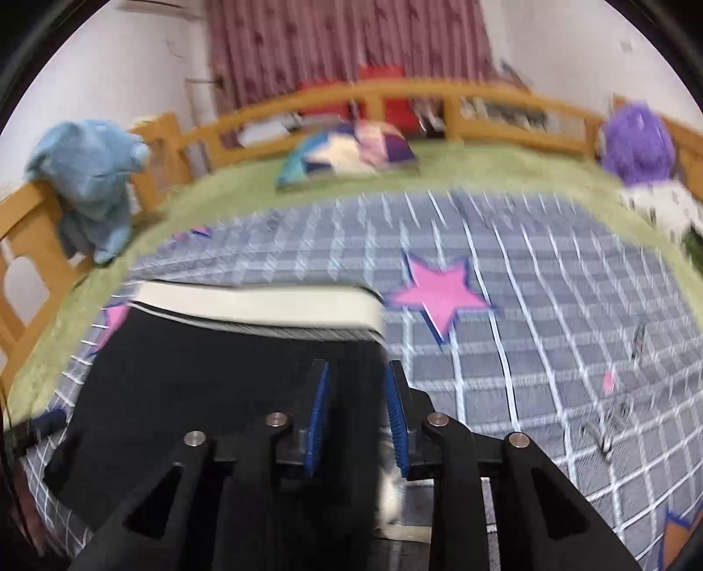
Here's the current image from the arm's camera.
Is the distance from the camera to the spot at pixel 512,357 smaller than the distance from the camera to the spot at pixel 375,203?
1. No 2. Yes
Answer: 2.
What's the camera's distance to the spot at pixel 520,98?
1. 46 cm 2. 64 cm
Answer: 2.
what is distance of the spot at pixel 198,221 to the camera
1. 60 cm 2. 30 cm
Answer: 1.
Tell me if the spot at pixel 359,220 is nearer to the camera than 20 cm.
1. No 2. Yes
Answer: 1.
Please tell me whether the spot at pixel 389,275 or the spot at pixel 176,180 is farther from the camera.
1. the spot at pixel 389,275 2. the spot at pixel 176,180
Answer: 2.
How long would a straight line from the spot at pixel 176,180 to the spot at pixel 375,203 be?
1. 53 cm 2. 102 cm 3. 28 cm 4. 195 cm
Answer: 2.
